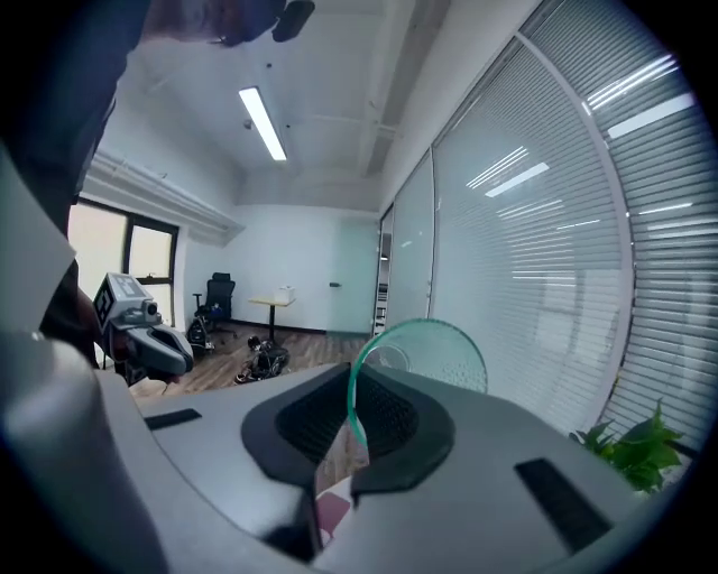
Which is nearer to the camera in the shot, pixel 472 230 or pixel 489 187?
pixel 489 187

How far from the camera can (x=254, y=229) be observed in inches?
123.30

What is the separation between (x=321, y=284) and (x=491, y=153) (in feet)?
10.031

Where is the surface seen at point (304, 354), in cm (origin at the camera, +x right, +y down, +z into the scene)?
(-77.7, 109.9, 237.9)

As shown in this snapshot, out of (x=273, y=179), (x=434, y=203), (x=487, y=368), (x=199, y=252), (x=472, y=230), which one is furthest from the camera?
(x=273, y=179)

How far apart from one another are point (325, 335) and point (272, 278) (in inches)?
61.58

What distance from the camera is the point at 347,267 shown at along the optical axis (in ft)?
10.748

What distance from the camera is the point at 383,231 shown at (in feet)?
10.799

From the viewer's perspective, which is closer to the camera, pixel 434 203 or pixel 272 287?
pixel 434 203

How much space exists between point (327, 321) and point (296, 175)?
3141 mm

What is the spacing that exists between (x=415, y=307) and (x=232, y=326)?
3516mm

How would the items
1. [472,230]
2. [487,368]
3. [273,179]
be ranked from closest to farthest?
[487,368], [472,230], [273,179]

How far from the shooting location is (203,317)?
212.3cm

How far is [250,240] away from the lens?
312.8 centimetres

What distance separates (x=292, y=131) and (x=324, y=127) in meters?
0.555

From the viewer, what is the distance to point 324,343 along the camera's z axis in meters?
2.880

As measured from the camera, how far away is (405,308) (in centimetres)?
168.8

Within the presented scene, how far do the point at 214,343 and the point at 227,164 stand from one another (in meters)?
3.423

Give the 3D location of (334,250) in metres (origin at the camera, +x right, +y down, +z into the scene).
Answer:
(-0.416, -0.616, 3.258)

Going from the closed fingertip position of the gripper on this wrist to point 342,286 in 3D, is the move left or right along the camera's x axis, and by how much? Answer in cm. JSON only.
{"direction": "left", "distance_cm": 25.5}

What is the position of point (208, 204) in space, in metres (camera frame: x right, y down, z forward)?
(-2.244, -1.176, 1.946)

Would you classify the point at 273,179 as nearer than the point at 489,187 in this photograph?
No

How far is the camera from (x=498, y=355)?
0.567m

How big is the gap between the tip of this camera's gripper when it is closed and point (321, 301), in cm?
322.4

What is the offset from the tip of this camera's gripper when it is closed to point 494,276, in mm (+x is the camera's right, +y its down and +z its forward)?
(639, -79, 544)

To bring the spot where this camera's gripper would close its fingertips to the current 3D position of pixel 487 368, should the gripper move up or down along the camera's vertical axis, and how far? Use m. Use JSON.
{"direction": "down", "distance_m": 0.343}

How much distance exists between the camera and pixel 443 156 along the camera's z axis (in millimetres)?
1054
